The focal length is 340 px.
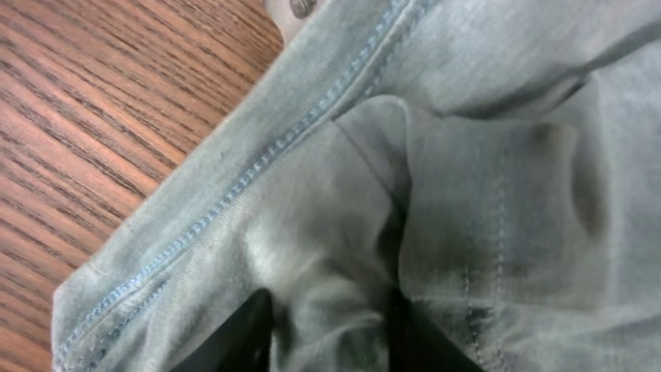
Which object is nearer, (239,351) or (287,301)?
(239,351)

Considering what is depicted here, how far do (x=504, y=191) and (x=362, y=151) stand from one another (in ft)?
0.113

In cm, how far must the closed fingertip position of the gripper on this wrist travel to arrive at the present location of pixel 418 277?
2.8

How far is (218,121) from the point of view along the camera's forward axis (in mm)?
79

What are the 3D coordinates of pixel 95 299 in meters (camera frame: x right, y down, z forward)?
(-0.062, 0.030, 0.088)

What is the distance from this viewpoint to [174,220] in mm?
81

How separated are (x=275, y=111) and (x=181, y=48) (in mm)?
25

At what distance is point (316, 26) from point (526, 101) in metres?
0.049

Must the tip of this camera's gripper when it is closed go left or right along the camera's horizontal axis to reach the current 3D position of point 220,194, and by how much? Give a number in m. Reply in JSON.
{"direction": "left", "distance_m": 0.025}

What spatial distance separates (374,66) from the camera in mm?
71

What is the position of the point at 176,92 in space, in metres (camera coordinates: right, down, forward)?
(-0.035, -0.021, 0.076)

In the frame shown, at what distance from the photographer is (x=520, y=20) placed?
0.225 feet

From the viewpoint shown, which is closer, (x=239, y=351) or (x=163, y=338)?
(x=239, y=351)

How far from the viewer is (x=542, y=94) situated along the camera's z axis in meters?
0.073

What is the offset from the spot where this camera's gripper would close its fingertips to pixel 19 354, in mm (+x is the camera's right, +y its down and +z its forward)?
(-93, 17, 6)

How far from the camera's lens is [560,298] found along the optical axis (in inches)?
3.36

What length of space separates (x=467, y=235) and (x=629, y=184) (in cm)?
3.9

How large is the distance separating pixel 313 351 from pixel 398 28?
0.079m

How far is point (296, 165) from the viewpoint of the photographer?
7.7cm

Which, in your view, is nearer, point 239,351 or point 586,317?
point 239,351

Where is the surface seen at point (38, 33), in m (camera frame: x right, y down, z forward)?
(-0.062, -0.032, 0.070)

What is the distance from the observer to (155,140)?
0.079 meters

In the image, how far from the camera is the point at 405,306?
0.261 feet

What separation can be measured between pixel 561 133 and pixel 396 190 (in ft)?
0.127
